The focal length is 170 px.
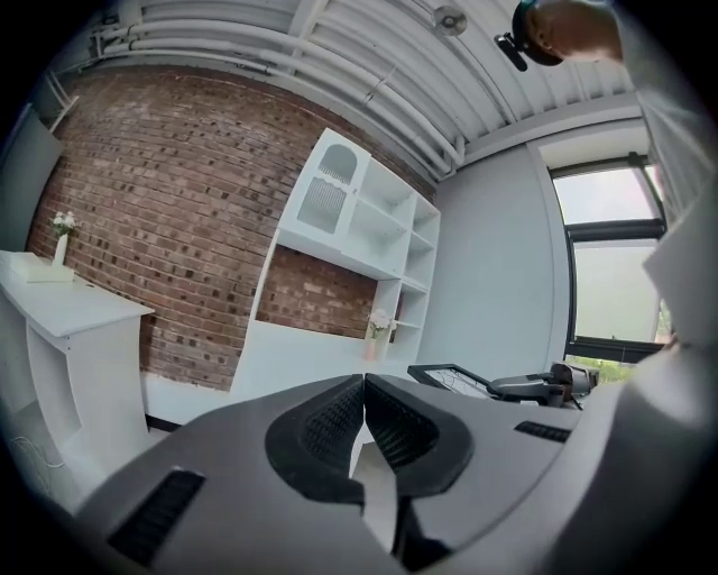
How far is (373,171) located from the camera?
96.7 centimetres

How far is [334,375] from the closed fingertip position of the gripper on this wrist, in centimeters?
59.9

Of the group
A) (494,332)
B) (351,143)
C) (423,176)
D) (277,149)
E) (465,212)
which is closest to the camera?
(351,143)

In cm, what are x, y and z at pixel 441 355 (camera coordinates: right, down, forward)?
(66.1, 54.8, 128.6)

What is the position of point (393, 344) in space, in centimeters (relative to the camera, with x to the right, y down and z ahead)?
(24.1, 42.1, 126.1)

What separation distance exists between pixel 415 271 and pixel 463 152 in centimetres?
135.9

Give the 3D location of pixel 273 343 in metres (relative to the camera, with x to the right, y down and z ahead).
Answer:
(-0.445, 0.269, 0.776)

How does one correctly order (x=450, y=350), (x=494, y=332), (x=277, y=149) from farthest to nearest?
(x=450, y=350), (x=494, y=332), (x=277, y=149)

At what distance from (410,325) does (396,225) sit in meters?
0.640

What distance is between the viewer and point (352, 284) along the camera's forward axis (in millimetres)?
1191

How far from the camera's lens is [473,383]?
23.4cm

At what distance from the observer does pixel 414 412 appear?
0.209ft

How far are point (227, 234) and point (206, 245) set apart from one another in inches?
5.04

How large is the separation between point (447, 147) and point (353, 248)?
4.161 ft

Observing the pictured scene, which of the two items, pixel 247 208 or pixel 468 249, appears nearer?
pixel 247 208

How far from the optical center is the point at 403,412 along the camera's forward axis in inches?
2.77

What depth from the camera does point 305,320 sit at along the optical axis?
1019mm

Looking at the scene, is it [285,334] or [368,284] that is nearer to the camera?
[285,334]

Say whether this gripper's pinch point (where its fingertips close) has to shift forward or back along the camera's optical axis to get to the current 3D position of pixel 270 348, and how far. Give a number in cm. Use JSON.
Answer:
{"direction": "forward", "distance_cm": 58.7}

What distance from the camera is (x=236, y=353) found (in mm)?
806

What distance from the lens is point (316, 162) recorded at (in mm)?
705

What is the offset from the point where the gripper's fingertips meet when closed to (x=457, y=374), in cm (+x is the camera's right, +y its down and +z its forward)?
(16.5, 10.1, 15.6)

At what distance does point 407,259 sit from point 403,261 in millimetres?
389

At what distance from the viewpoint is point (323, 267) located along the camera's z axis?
1.078 metres

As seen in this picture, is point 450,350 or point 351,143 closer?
point 351,143

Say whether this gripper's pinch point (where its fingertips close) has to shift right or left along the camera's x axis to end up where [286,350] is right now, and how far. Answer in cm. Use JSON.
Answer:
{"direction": "left", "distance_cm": 36.1}

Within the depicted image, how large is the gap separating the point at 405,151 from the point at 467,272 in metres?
1.326
